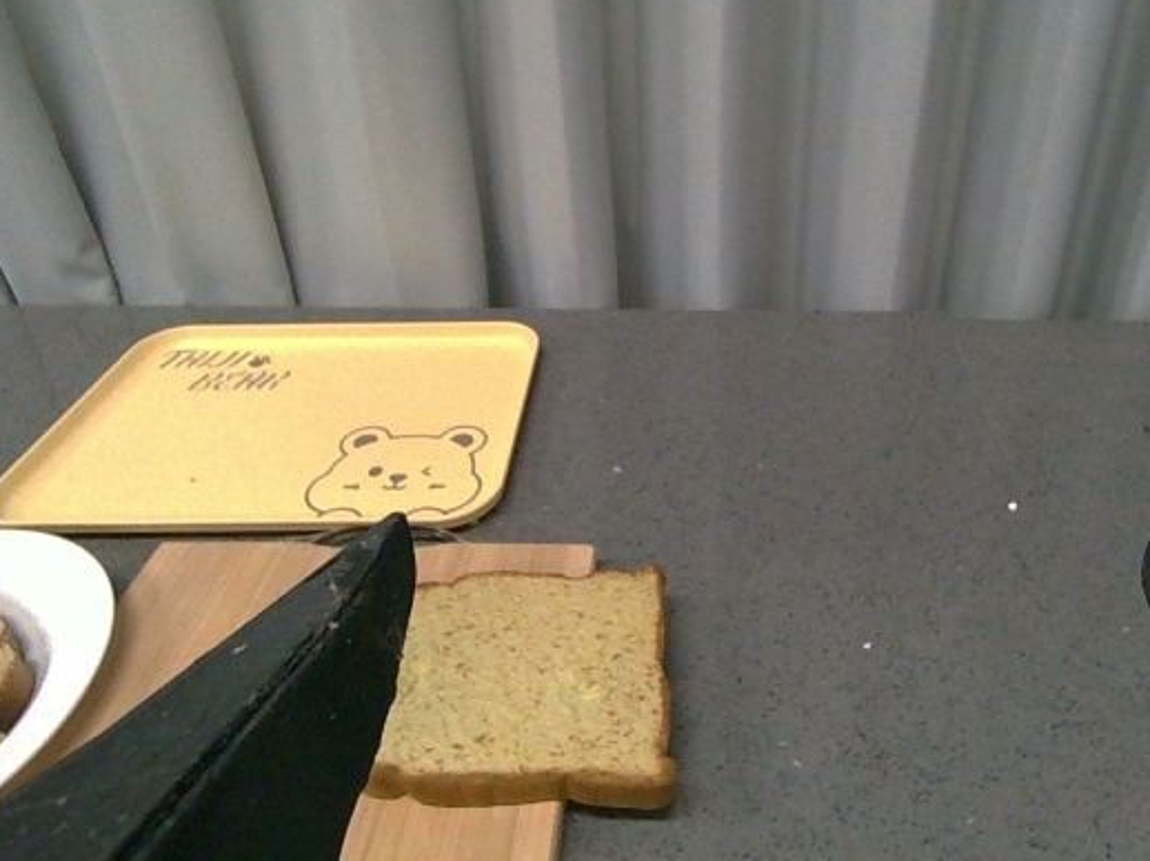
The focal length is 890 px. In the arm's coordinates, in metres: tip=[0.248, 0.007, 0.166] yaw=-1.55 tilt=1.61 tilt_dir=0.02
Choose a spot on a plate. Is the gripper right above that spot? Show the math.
Plate: pixel (69, 622)
Spot straight below the gripper: below the image
Offset right in the image ≈ -0.304 m
Offset up in the image ≈ 0.222 m
Image right, in the arm's axes = (cos(yaw), sin(yaw)) = (cos(-1.55), sin(-1.55)) = (0.021, -1.000)
Image up, in the arm's axes = (-sin(yaw), cos(yaw)) = (1.000, 0.021)
Move = offset right × image right + offset up × image up = -0.304 × (0.021, -1.000) + 0.222 × (1.000, 0.021) = (0.216, 0.309) m
New position = tip + move = (0.248, 0.007) + (0.216, 0.309) = (0.464, 0.316) m
Distance to move = √(0.216² + 0.309²) = 0.377 m
Lined up (within 0.02 m)? 0.377 ≥ 0.02, so no
